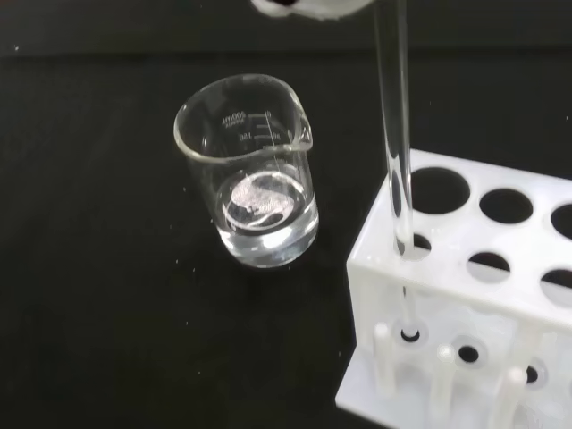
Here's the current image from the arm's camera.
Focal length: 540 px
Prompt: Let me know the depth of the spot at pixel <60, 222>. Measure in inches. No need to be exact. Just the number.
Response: 15

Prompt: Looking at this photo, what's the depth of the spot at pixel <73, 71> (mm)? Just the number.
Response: 509

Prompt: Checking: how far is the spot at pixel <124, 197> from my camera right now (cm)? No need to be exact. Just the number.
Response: 40

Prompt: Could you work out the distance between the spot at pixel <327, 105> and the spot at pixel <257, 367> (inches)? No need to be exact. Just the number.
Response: 8

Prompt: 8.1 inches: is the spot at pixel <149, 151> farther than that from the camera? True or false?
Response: true

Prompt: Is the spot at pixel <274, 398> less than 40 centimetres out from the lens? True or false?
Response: true

